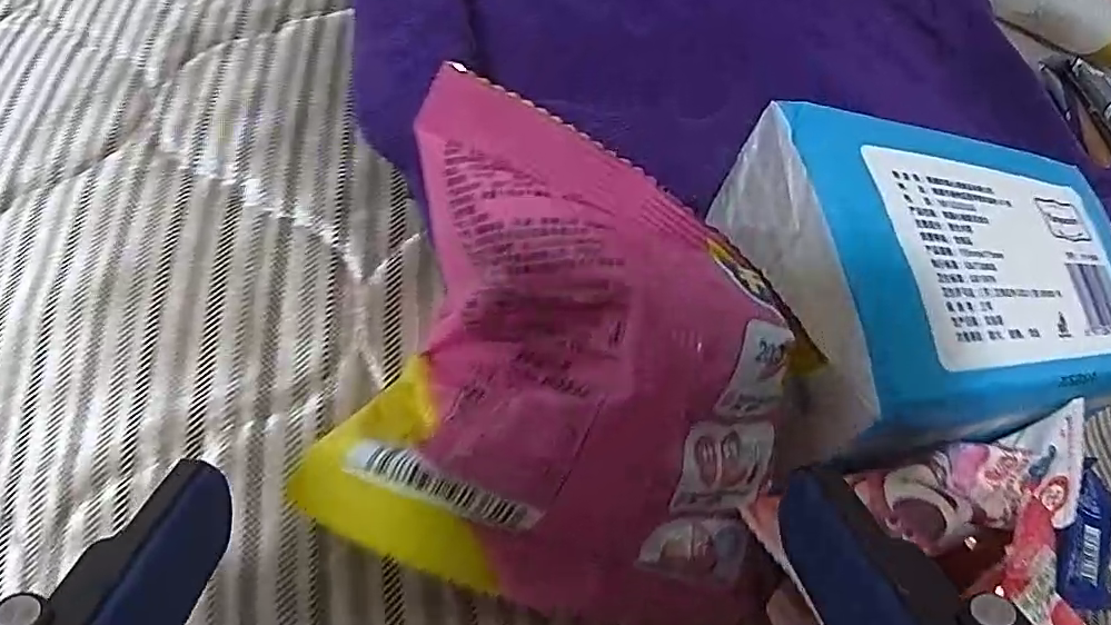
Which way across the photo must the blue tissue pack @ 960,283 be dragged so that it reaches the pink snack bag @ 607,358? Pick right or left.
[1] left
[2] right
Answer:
[1] left
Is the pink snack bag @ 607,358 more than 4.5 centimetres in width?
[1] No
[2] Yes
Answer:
[2] Yes
